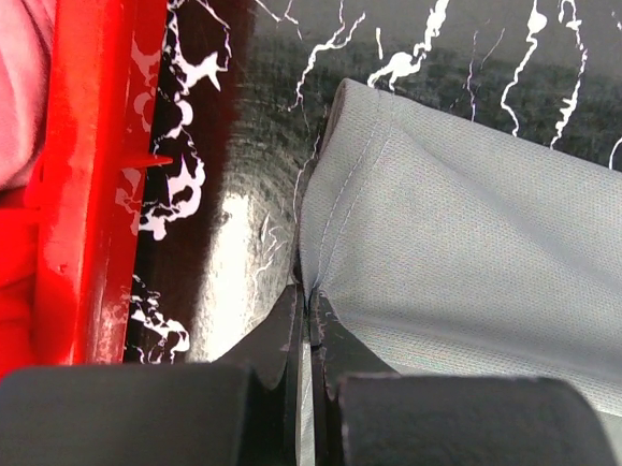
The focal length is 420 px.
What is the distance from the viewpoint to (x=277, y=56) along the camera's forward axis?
0.175m

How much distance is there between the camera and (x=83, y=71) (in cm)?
10.0

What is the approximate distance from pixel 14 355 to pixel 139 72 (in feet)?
0.343

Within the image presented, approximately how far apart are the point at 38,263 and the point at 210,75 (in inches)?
4.14

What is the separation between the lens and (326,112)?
0.587 feet

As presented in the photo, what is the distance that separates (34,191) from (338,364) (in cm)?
8.9

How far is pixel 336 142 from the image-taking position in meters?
0.168

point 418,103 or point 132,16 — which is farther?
point 418,103

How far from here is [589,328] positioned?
19.3cm

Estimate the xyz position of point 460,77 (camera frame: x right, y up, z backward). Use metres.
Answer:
(0.062, 0.064, -0.174)

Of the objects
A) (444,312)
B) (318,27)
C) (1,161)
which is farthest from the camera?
(444,312)

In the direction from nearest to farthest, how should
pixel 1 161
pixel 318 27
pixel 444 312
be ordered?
pixel 1 161
pixel 318 27
pixel 444 312

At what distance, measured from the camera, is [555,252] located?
18.7 cm

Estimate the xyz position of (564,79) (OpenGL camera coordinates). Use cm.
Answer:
(10.5, 6.3, -17.3)

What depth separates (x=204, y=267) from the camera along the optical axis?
19.5 centimetres

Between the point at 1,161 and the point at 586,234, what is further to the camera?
the point at 586,234

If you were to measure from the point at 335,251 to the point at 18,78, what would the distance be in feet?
0.400

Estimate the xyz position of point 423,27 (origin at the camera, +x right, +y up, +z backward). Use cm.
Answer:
(4.6, 8.3, -17.1)

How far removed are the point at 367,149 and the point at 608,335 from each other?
0.476ft

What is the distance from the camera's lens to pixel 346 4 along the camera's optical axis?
17.0 cm

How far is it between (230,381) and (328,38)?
0.164 meters

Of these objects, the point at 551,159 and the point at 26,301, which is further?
the point at 551,159

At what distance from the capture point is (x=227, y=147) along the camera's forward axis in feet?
0.602
